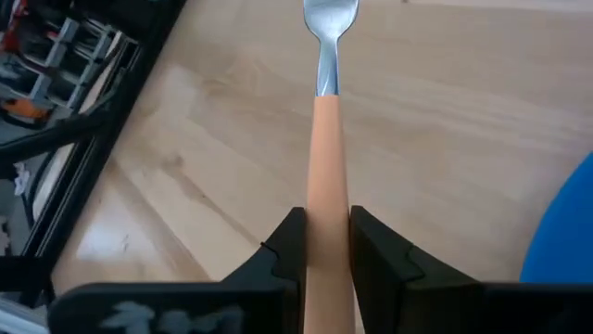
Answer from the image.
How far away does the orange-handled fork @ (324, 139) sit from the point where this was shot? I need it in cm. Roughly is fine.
11

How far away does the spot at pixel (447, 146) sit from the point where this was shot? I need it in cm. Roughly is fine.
15

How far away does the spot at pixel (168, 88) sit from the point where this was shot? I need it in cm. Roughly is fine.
34

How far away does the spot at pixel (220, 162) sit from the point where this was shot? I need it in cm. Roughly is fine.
25

